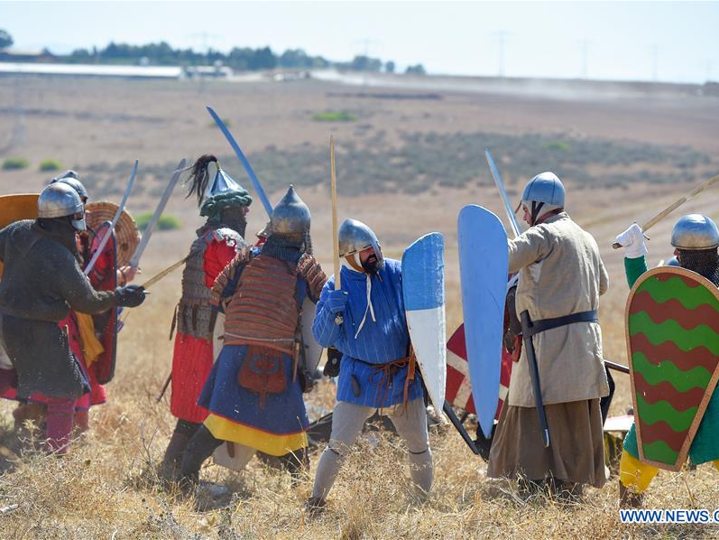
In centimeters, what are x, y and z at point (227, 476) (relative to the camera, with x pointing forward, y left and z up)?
(1105, 73, -114)

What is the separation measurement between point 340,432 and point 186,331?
2401 mm

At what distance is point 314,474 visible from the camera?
1083 cm

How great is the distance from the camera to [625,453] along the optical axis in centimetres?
908

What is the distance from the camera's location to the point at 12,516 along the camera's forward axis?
843 cm

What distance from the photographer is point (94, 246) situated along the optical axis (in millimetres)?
12161

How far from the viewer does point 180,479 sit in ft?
34.3

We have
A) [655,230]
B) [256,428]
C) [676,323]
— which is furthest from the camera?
[655,230]

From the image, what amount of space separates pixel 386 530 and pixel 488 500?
3.84ft

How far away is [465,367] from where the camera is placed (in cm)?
1092

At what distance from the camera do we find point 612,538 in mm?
8135

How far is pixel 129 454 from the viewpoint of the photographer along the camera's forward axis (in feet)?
37.8

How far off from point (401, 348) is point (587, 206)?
53816 mm

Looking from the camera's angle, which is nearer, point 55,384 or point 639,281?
point 639,281

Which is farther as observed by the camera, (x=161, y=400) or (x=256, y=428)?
(x=161, y=400)

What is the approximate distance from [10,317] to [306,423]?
1754 mm

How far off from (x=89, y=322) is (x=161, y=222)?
46099mm

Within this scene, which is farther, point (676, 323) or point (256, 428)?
point (256, 428)

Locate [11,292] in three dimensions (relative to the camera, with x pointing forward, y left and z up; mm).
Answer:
(10754, 1880, -119)

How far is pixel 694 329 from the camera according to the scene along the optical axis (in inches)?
336

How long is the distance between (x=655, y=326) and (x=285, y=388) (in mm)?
2366

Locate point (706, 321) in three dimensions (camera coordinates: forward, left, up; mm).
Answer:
(8471, -1476, -220)

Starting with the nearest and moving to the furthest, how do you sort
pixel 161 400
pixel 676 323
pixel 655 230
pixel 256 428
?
pixel 676 323 → pixel 256 428 → pixel 161 400 → pixel 655 230
